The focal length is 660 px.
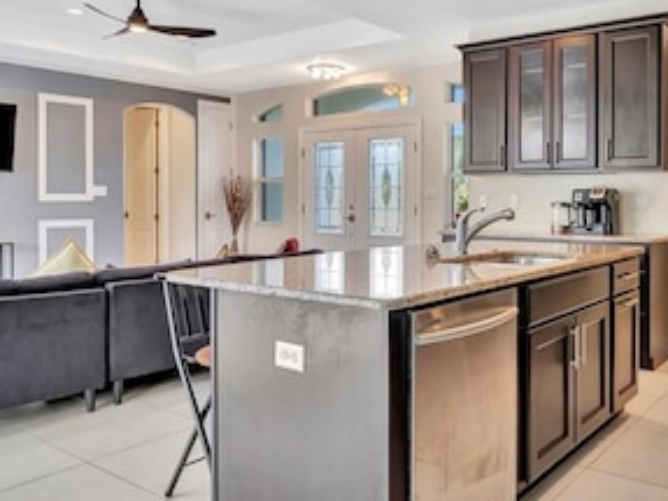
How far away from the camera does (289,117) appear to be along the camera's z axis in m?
8.61

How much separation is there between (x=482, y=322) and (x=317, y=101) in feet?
22.0

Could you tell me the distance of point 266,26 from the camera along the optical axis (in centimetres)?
662

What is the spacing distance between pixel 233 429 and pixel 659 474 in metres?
1.79

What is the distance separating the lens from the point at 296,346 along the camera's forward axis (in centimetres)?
210

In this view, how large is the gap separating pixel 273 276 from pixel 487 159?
3413 mm

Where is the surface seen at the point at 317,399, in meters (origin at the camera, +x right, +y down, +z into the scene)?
(-0.03, 0.44, 2.05)

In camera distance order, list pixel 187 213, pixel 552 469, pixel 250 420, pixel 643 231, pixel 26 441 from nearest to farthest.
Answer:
pixel 250 420 → pixel 552 469 → pixel 26 441 → pixel 643 231 → pixel 187 213

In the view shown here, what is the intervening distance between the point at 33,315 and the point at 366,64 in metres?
4.57

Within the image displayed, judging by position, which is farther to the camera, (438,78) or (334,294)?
(438,78)

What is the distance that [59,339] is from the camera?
3764 mm

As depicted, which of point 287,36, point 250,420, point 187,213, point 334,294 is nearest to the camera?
point 334,294

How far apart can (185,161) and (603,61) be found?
5.89 meters

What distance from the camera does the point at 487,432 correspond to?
2219 mm

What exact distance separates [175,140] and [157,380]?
5062 millimetres

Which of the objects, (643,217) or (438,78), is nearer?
(643,217)

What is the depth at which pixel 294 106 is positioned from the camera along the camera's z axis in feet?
28.0

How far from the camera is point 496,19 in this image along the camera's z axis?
5.24 meters

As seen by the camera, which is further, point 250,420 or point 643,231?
point 643,231

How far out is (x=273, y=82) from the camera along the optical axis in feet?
27.4

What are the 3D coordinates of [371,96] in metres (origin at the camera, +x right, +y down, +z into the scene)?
(0.49, -1.91, 7.97)

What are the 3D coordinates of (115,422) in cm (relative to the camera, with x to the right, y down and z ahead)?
(-110, 88, 374)

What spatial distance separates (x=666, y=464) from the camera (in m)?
2.81
